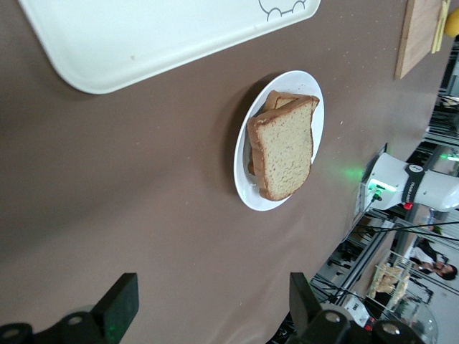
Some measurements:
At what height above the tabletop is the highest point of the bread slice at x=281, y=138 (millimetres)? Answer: About 64 mm
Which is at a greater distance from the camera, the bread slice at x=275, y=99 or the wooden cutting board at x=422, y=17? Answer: The wooden cutting board
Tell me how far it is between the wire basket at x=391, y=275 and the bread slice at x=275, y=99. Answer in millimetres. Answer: About 1755 mm
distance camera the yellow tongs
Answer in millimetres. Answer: About 822 mm
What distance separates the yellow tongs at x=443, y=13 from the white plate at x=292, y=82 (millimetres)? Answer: About 770 mm
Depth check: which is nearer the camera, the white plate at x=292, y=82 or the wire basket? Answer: The white plate
